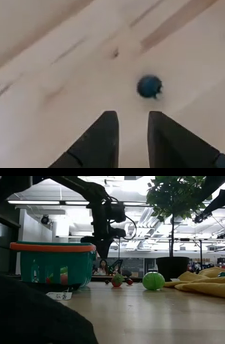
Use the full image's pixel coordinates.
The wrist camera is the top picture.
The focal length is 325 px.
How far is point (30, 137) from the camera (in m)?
0.21
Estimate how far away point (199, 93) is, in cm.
20.7
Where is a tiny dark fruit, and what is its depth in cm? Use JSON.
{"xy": [150, 85], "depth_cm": 19.5}
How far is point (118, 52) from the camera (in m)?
0.20
